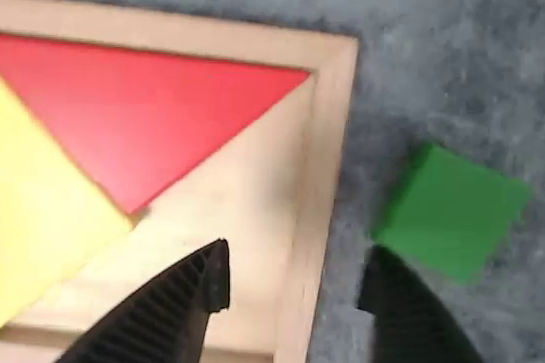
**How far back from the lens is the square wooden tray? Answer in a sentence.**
The square wooden tray sits about 167 millimeters away.

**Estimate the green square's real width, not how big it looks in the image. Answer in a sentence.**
It's about 37 millimeters across.

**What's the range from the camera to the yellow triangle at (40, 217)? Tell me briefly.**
157 millimeters from the camera.

